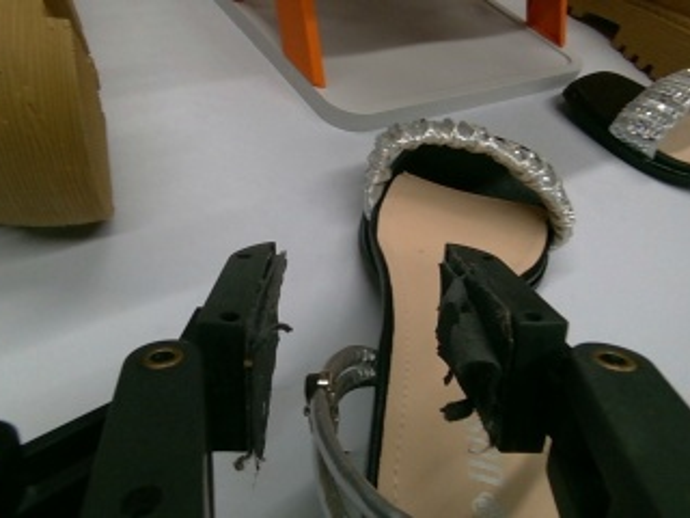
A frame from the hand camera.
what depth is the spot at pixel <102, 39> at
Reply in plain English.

The estimated depth of the spot at pixel <102, 39> from the camera is 27.2 centimeters.

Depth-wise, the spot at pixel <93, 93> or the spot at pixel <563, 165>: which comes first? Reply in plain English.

In this photo, of the spot at pixel <93, 93> and the spot at pixel <563, 165>, the one closer to the camera is the spot at pixel <93, 93>.

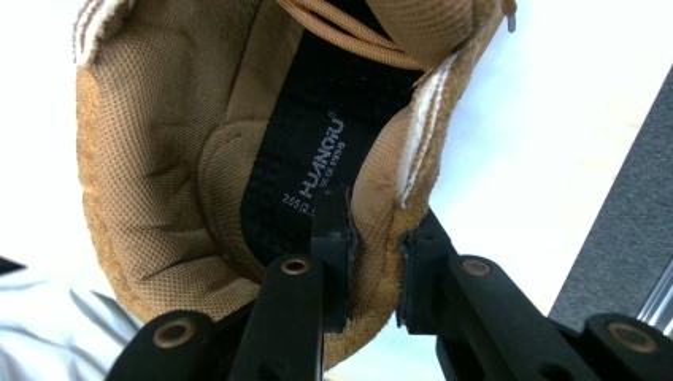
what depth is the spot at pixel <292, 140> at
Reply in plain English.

The estimated depth of the spot at pixel <292, 140> from the camera is 19.3 centimeters.

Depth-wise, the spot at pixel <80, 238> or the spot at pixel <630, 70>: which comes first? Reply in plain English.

In this photo, of the spot at pixel <80, 238> and the spot at pixel <630, 70>, the one closer to the camera is the spot at pixel <630, 70>.

